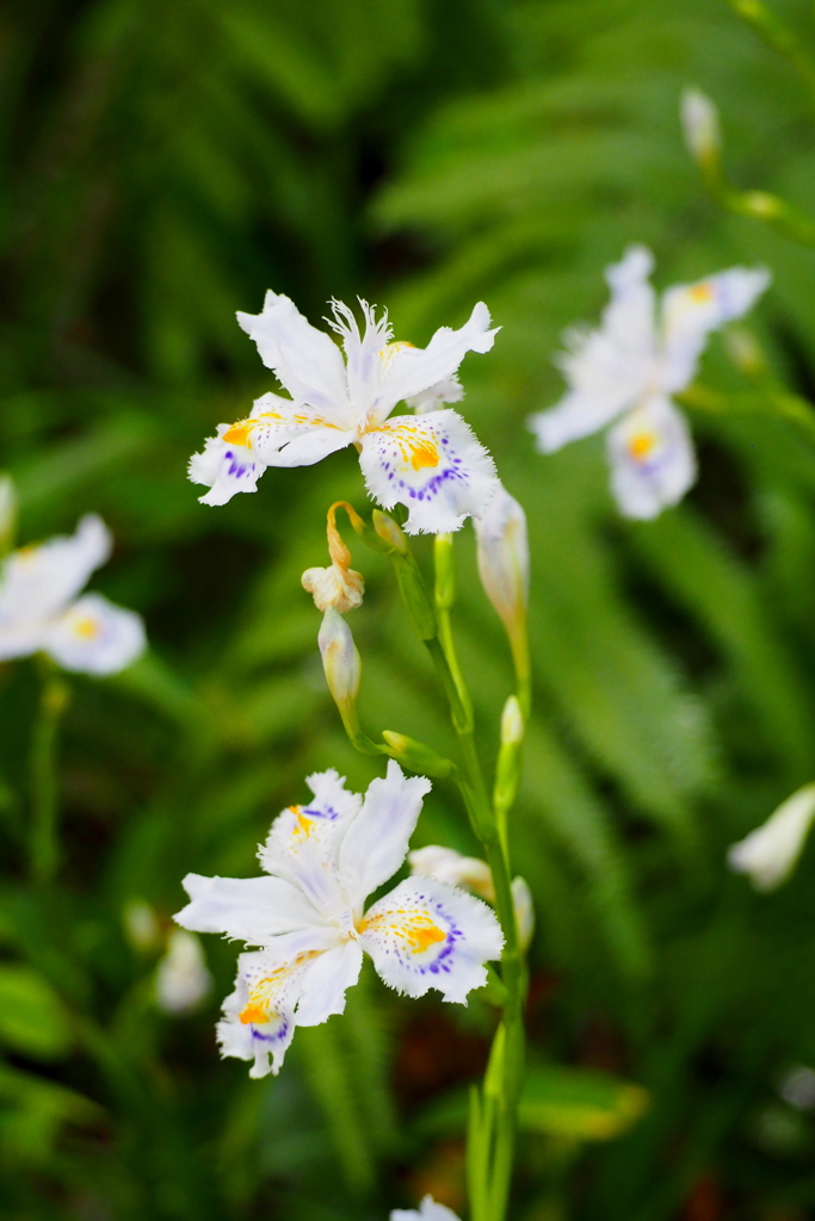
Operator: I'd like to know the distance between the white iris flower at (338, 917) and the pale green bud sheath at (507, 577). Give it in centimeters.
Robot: 7.5cm
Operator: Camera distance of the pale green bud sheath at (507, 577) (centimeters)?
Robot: 31.5cm
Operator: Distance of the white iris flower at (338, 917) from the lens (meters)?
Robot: 0.275m
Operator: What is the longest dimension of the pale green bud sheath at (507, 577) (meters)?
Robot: 0.042m
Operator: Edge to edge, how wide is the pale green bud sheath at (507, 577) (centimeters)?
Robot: 0.8cm
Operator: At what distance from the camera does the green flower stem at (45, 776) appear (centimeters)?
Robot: 38.8cm
